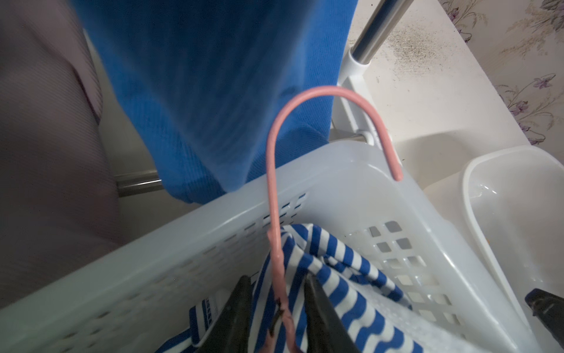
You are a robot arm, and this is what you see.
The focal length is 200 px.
Input: Measure how far the white basket near (118, 305) is from the gripper's fingertips. Give it in inches. Digits only.
Output: 2.6
